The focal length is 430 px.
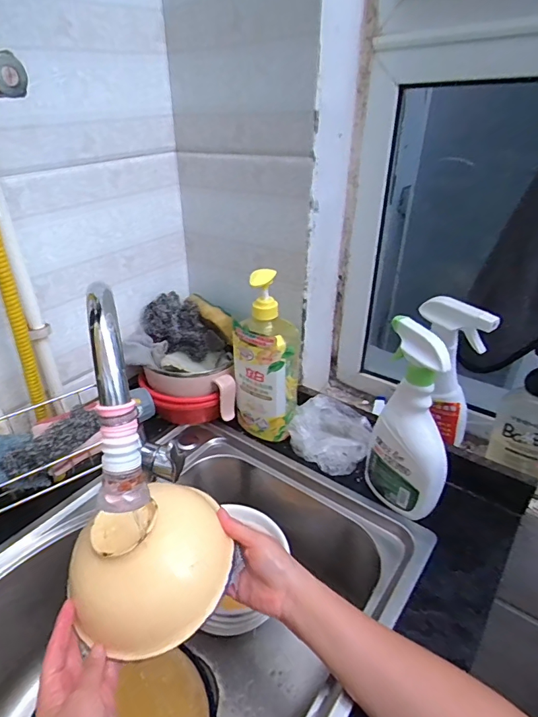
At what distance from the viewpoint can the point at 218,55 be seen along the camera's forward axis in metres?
0.586

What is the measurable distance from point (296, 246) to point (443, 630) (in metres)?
0.497

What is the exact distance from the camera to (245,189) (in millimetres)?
643

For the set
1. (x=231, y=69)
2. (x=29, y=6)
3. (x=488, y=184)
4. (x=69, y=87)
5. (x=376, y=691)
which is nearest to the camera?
(x=376, y=691)

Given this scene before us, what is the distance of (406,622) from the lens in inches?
17.98

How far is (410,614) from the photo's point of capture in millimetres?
461

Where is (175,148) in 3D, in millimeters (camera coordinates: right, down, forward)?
(-152, -333, 686)

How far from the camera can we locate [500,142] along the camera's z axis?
2.935 feet

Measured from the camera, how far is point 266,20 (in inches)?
20.90

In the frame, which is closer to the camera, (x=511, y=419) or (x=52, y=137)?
(x=52, y=137)

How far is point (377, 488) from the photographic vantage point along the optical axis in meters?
0.593

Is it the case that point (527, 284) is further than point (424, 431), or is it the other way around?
point (527, 284)

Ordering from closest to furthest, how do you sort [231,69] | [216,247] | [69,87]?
[69,87]
[231,69]
[216,247]

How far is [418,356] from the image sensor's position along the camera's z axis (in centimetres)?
48.5

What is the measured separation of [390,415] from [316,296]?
244 mm

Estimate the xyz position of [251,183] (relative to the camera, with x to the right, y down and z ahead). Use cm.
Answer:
(-2.9, -25.3, 63.4)

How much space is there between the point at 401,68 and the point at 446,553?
86.7cm

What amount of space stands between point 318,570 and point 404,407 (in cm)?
30.9

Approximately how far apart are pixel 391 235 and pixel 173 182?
0.714 m

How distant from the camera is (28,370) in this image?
1.718ft

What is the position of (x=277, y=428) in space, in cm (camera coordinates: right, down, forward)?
(1.1, 11.1, 68.2)

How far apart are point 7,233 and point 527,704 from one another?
3.303ft

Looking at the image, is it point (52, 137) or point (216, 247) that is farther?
point (216, 247)
